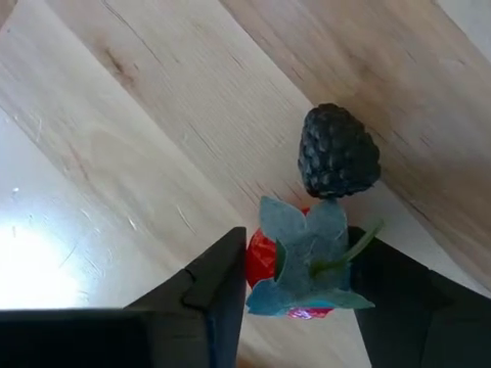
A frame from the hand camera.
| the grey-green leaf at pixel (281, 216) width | 0.012 m |
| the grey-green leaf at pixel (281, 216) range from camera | 0.086 m |
